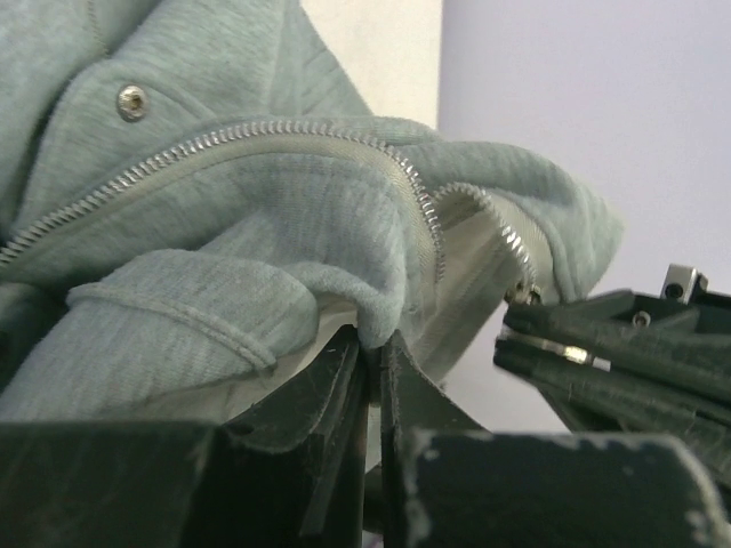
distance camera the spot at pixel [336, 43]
approx. 17.7 in
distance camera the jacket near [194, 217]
approx. 5.7 in
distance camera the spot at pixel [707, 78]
approx. 23.4 in
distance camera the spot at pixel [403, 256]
approx. 5.1 in
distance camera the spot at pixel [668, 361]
approx. 4.6 in
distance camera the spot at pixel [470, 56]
approx. 28.5 in
